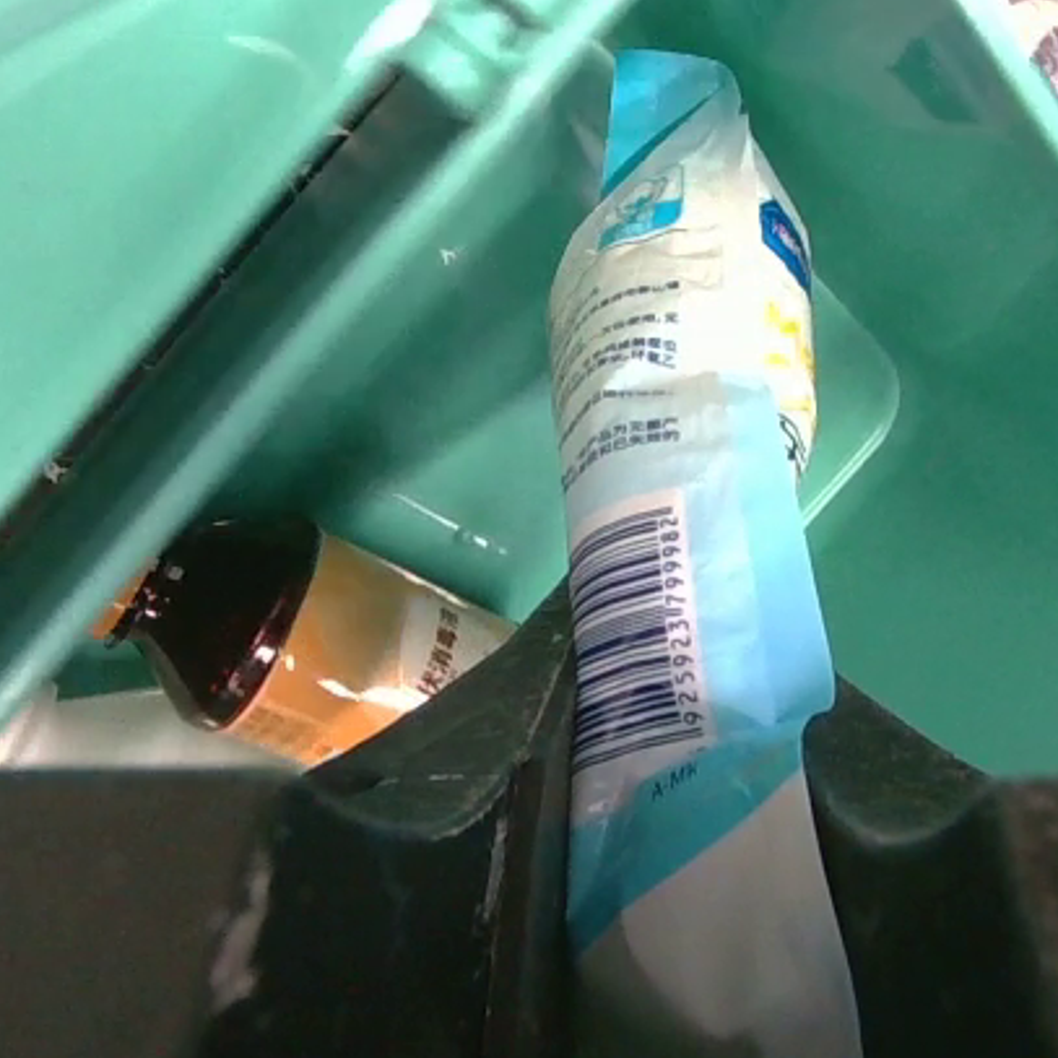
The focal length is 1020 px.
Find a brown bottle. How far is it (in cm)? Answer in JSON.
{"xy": [284, 635], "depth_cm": 18.5}
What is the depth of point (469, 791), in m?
0.069
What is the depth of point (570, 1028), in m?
0.092
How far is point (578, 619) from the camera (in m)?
0.103
